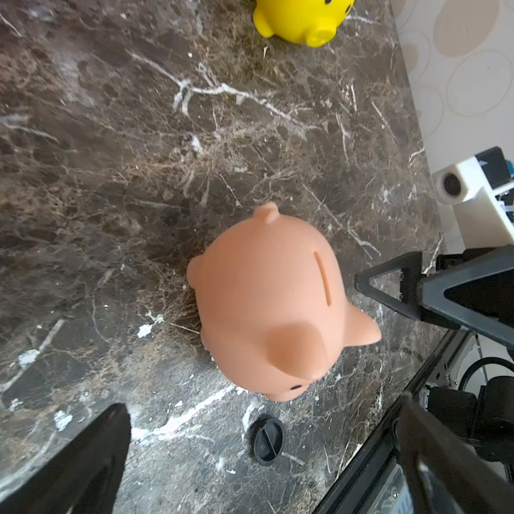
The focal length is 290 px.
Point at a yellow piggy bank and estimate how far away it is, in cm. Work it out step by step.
Pixel: (302, 20)
Opposite edges: (254, 23), (340, 23)
Size in the image = 340 - 254 = 86 px
Physical size: about 9.0 cm
Depth = focal length * physical size / size in the image = 290 * 9.0 / 86 = 30.3 cm
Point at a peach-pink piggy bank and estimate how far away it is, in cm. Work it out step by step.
Pixel: (279, 318)
Opposite edges: (223, 232), (322, 376)
Size in the image = sqrt((322 - 223)^2 + (376 - 232)^2) = 175 px
Physical size: about 9.6 cm
Depth = focal length * physical size / size in the image = 290 * 9.6 / 175 = 15.9 cm
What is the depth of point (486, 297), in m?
0.208
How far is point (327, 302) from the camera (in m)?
0.167
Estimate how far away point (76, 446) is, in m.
0.075
